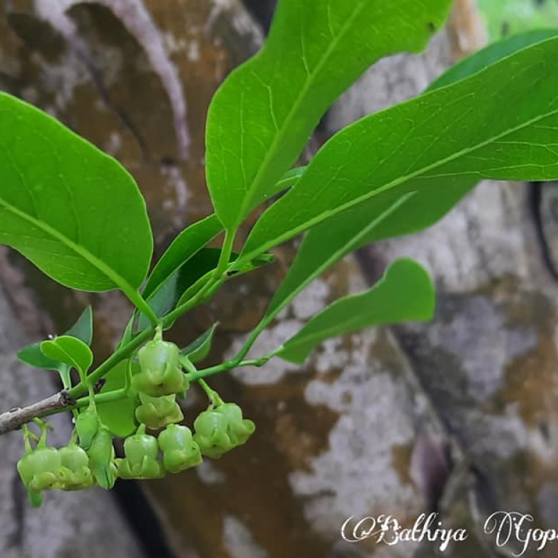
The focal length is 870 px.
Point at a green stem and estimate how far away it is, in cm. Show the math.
Position in the image: (135, 343)
Edges: (68, 395), (224, 278)
Apparent span = sqrt((224 - 68)^2 + (395 - 278)^2) = 195 px
Actual span ≈ 3.7 cm
Depth = focal length * actual span / apparent span = 870 * 3.7 / 195 = 16.5 cm
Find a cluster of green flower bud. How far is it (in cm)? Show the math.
Position in the image: (140, 444)
Edges: (22, 478), (233, 403)
Apparent span = sqrt((233 - 22)^2 + (478 - 403)^2) = 224 px
Actual span ≈ 4.2 cm
Depth = focal length * actual span / apparent span = 870 * 4.2 / 224 = 16.3 cm
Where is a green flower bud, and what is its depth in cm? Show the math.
Position in the image: (102, 459)
Edges: (100, 429), (105, 488)
Apparent span = sqrt((105 - 100)^2 + (488 - 429)^2) = 59 px
Actual span ≈ 1.1 cm
Depth = focal length * actual span / apparent span = 870 * 1.1 / 59 = 16.2 cm
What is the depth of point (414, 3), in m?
0.14
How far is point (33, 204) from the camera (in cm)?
15.2
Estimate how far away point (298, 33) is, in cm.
14.4
